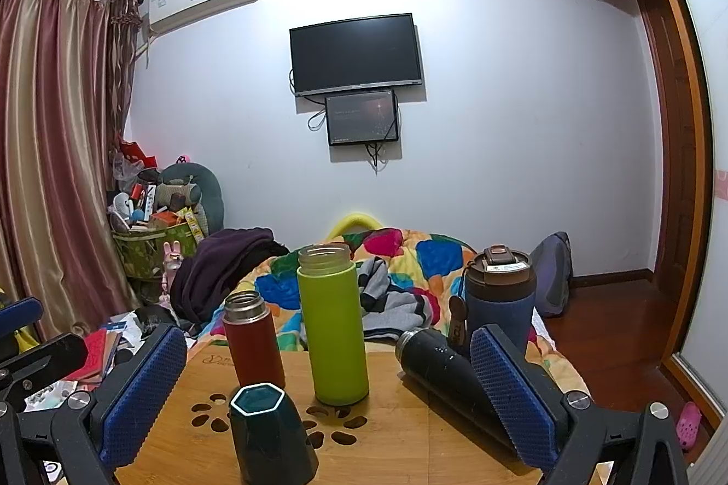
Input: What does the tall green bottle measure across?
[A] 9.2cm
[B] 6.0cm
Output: [B] 6.0cm
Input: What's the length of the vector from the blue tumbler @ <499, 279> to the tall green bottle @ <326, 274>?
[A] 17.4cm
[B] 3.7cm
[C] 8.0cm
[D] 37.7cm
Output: [A] 17.4cm
